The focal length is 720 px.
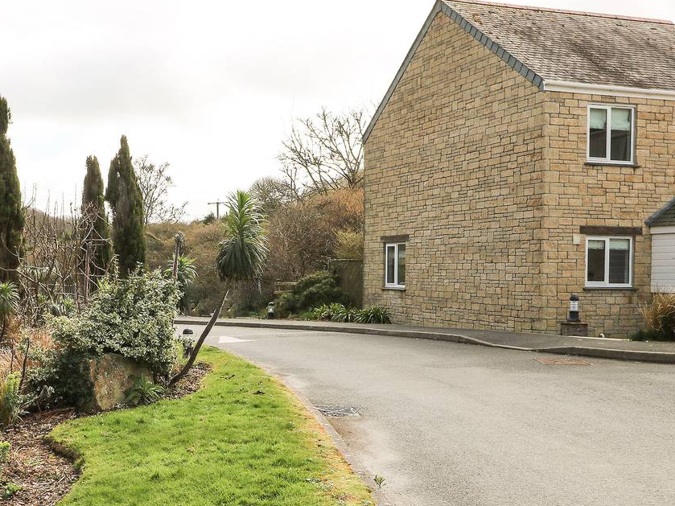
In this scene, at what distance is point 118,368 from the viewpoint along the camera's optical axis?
380 inches

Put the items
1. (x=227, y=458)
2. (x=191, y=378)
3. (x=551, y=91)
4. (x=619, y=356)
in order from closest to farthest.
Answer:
(x=227, y=458), (x=191, y=378), (x=619, y=356), (x=551, y=91)

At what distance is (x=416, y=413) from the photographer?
9.25 meters

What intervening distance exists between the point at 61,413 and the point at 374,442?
443 cm

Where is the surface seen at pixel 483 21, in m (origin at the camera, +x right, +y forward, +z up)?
(4.06, 21.06, 6.50)

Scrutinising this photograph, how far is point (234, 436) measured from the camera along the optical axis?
7.48 meters

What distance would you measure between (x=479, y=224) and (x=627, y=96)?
15.6 ft

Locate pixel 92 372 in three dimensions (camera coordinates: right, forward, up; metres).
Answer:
(-3.29, 9.35, -1.61)

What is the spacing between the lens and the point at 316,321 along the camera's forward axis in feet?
81.2

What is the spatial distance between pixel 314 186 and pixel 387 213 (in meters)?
15.3

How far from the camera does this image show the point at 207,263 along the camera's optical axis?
107 feet

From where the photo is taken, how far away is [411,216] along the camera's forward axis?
23.0 meters

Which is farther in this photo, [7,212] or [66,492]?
[7,212]

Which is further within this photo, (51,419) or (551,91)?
(551,91)

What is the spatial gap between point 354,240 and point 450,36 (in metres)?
9.03

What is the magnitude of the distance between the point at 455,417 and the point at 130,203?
13.4 m

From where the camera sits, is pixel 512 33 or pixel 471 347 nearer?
pixel 471 347

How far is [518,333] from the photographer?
1826 cm

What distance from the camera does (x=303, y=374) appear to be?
1240cm

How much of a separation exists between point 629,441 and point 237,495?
4.48m

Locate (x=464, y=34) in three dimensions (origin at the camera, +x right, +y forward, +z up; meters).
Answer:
(3.53, 20.98, 6.11)

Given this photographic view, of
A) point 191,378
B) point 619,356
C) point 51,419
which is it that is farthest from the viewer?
point 619,356

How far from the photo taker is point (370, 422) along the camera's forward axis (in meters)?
8.73
